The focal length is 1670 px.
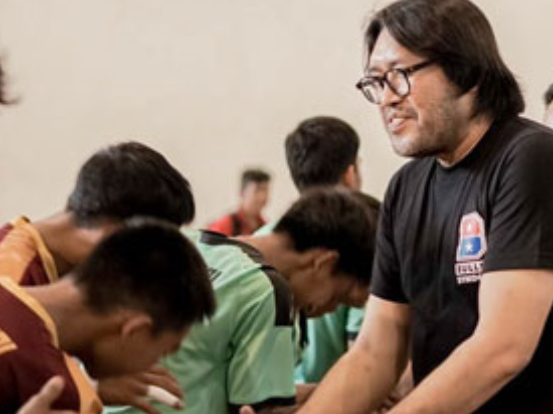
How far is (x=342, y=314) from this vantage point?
208 inches

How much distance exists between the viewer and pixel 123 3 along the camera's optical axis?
488 inches

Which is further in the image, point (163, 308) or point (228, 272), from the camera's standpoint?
point (228, 272)

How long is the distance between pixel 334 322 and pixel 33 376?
107 inches

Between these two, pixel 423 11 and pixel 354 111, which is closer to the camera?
pixel 423 11

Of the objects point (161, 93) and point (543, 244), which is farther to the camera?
point (161, 93)

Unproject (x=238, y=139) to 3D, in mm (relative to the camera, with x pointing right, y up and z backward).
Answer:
(-276, 494, -12347)

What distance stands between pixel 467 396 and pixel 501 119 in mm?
544

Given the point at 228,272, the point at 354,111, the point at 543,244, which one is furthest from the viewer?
the point at 354,111

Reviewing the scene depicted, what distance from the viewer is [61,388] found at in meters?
2.44

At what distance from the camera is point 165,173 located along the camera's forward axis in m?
3.69

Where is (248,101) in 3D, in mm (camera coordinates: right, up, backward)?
(-202, 768, -12257)

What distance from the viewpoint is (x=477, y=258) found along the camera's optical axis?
112 inches

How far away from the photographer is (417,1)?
2892 millimetres

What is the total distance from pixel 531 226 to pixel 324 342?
8.27 feet

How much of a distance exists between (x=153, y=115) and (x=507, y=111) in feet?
31.8

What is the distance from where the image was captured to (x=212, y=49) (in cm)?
1224

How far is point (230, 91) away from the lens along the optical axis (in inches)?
484

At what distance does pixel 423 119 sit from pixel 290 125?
9281 mm

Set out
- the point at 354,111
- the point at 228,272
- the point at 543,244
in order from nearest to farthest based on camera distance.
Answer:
the point at 543,244 → the point at 228,272 → the point at 354,111

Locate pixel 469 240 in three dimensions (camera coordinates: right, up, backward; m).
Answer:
(0.33, -0.06, -2.86)

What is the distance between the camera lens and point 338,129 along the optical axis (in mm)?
5115

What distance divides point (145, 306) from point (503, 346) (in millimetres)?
582
